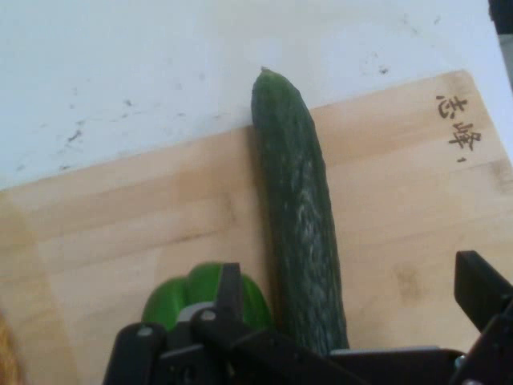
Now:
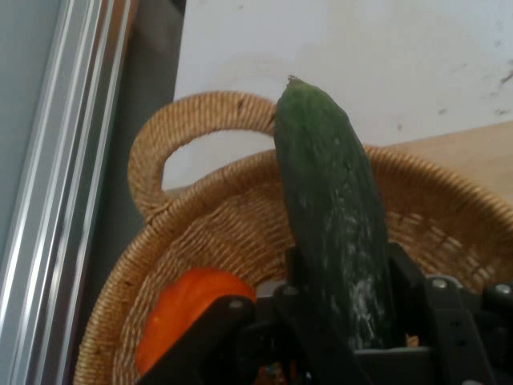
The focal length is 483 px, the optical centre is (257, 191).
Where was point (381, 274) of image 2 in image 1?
moved
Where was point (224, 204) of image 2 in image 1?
out of view
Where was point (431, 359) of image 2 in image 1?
on the gripper
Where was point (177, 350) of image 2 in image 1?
on the gripper
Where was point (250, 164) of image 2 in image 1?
out of view
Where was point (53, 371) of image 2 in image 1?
out of view
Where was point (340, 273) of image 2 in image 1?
moved
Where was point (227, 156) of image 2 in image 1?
out of view
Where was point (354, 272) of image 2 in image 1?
moved
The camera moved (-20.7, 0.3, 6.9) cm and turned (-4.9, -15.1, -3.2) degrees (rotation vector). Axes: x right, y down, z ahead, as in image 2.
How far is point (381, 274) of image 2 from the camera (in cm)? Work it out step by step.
Match in image 1: it moved, so can't triangulate
Depth ~ 15.0 cm
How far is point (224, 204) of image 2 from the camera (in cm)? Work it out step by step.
Match in image 1: out of view, so can't triangulate
Depth ~ 29.7 cm
